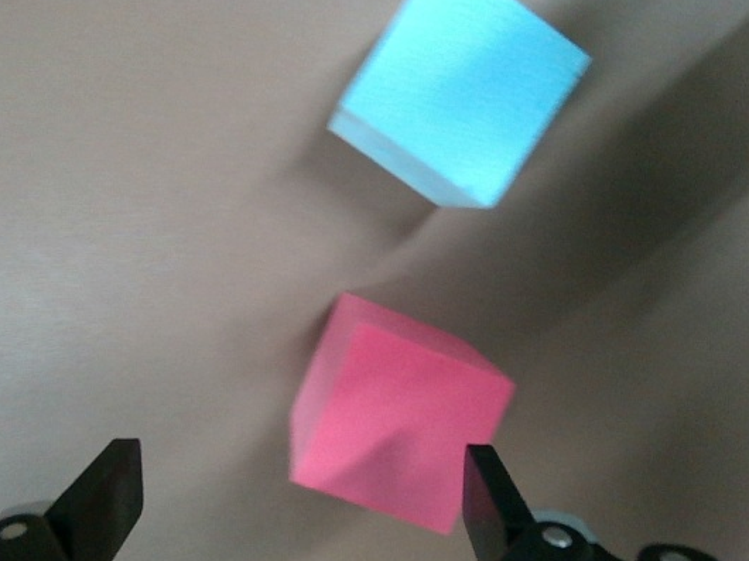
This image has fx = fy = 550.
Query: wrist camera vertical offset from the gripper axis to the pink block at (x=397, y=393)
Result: up 18 millimeters
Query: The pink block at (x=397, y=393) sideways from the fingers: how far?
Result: right 30 millimeters
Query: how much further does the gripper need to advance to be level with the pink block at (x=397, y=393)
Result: 19 millimeters
